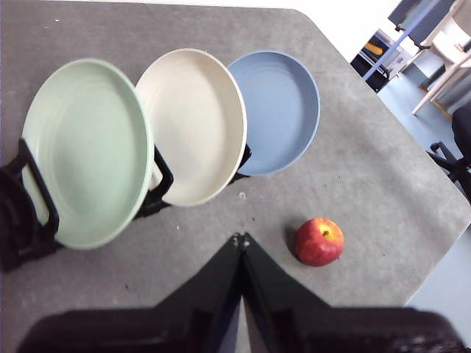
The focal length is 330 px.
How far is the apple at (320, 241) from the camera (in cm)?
49.5
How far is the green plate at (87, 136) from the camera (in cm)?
37.3
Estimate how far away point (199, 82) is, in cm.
44.2
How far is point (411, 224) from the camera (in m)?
0.705
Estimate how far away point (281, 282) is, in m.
0.091
